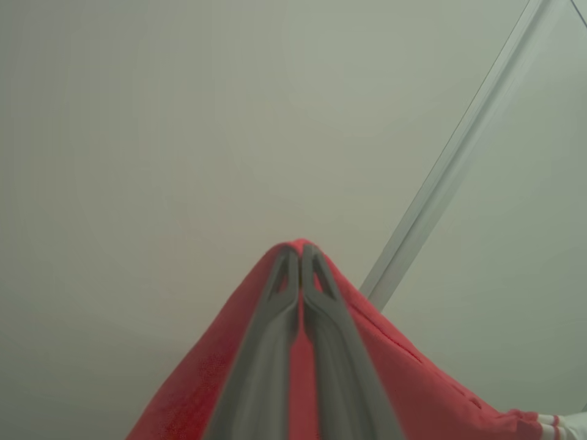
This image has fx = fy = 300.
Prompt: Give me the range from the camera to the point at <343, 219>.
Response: 43.5 cm

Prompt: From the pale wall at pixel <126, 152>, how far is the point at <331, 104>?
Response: 24.4 cm

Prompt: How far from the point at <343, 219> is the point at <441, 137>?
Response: 19.5 cm

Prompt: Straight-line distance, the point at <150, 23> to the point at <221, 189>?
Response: 18.0 cm

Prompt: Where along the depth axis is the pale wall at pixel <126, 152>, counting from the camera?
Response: 32.9 cm

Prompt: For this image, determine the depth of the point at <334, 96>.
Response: 37.5 cm

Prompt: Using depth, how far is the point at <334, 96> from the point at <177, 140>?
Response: 19.6 cm

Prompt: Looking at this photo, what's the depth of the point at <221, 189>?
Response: 37.2 cm

